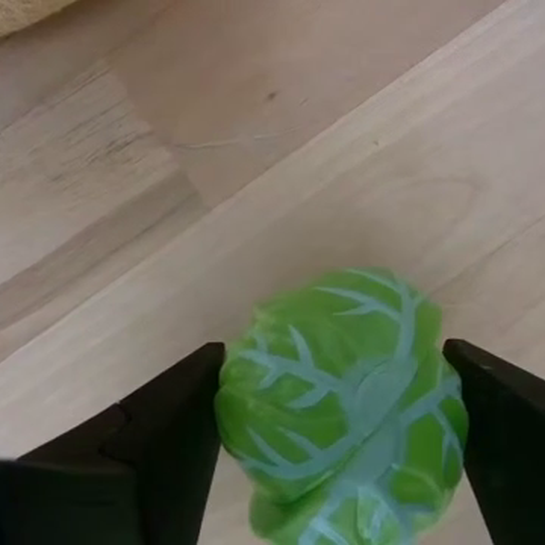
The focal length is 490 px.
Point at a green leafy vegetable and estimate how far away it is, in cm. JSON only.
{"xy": [339, 403], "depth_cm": 7.2}
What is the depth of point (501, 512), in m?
0.073
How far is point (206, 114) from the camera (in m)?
0.109
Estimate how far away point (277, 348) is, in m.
0.074
